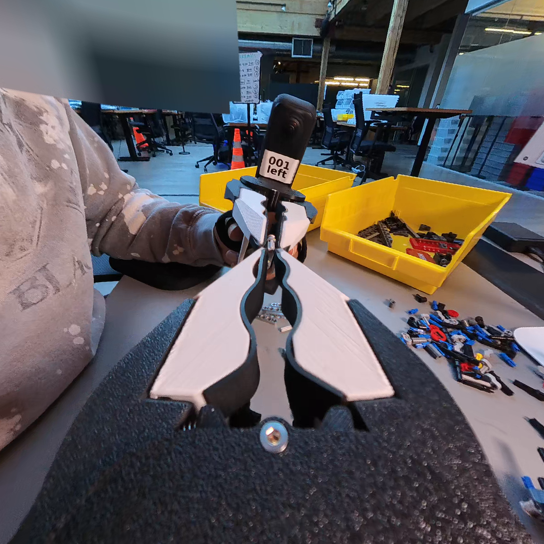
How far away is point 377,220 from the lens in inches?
22.80

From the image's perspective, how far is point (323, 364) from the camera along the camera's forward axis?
71 millimetres

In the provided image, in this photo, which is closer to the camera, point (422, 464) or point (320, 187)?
point (422, 464)

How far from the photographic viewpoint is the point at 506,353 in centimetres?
26.9

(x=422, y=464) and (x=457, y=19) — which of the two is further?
(x=457, y=19)

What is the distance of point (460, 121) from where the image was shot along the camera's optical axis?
15.419ft

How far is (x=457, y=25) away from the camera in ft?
15.511

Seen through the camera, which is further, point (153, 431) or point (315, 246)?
point (315, 246)

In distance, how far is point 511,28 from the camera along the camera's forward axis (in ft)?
12.887

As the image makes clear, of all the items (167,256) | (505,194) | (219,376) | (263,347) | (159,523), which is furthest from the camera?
(505,194)

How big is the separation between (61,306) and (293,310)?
245 mm

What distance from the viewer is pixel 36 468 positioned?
17.6 centimetres

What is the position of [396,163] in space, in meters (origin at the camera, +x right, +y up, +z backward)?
(2.329, 2.033, -4.699)

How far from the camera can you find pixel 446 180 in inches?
164.31

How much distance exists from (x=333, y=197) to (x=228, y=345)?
1.327 feet

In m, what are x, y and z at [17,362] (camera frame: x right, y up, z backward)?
(-0.198, -0.070, -0.192)

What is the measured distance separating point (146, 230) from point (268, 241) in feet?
0.886

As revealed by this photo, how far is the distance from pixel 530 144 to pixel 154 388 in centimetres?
39.8

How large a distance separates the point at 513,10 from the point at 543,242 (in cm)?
605.4

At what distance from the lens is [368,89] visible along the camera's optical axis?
464.6 cm

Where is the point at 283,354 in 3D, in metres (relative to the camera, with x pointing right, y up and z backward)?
(0.012, -0.090, -0.266)

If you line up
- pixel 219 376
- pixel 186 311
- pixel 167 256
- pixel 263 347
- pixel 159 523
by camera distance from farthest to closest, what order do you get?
pixel 167 256 → pixel 263 347 → pixel 186 311 → pixel 219 376 → pixel 159 523

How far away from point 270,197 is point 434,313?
0.854ft
